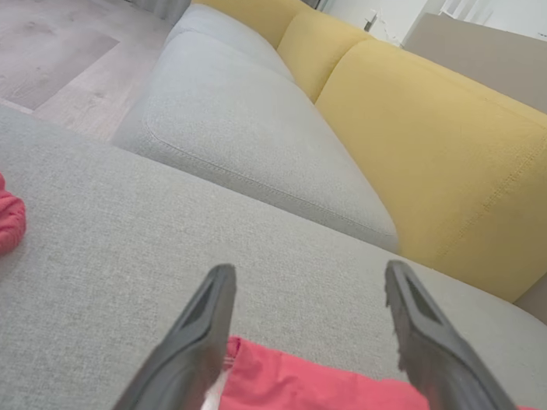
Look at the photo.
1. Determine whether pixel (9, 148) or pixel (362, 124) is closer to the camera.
pixel (9, 148)
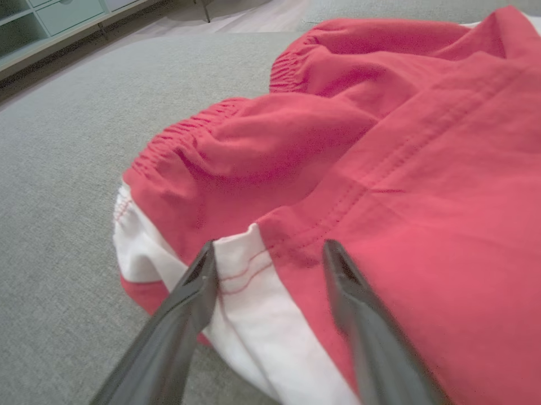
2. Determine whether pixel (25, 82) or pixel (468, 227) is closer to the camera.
pixel (468, 227)
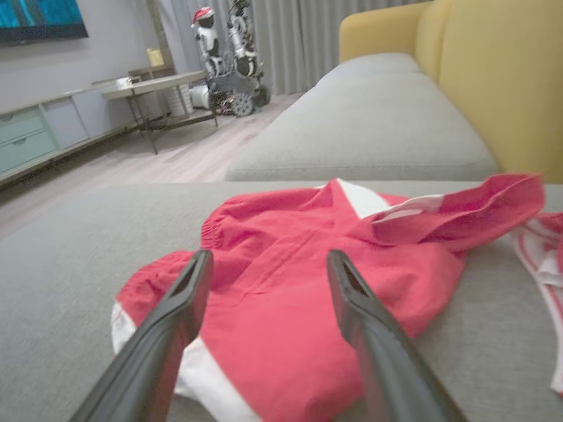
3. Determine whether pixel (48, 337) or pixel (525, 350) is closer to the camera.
pixel (525, 350)
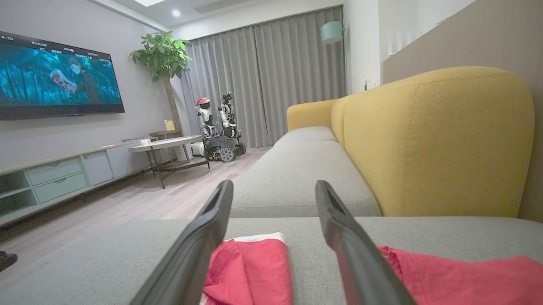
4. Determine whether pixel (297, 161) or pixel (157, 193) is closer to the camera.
pixel (297, 161)
